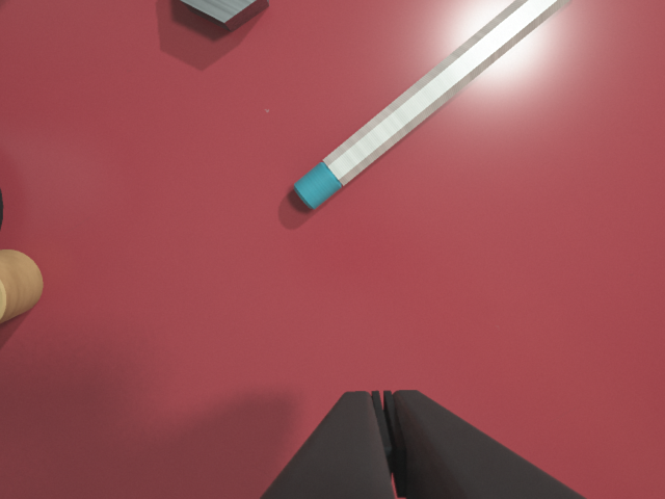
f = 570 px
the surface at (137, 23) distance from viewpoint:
18.7 cm
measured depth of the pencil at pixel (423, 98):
18.0 cm
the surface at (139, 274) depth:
19.9 cm
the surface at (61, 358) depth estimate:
20.3 cm
